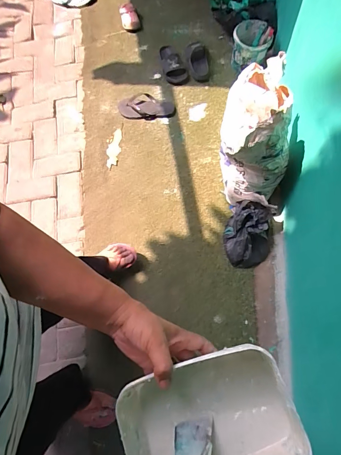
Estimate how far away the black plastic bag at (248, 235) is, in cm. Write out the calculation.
Edges: (247, 201), (247, 269)
Physical span ≈ 24.6 cm
Apparent span = 269 - 201 = 68 px
Focal length ≈ 320 px
Depth = focal length × physical span / apparent span = 320 × 24.6 / 68 = 115.8 cm
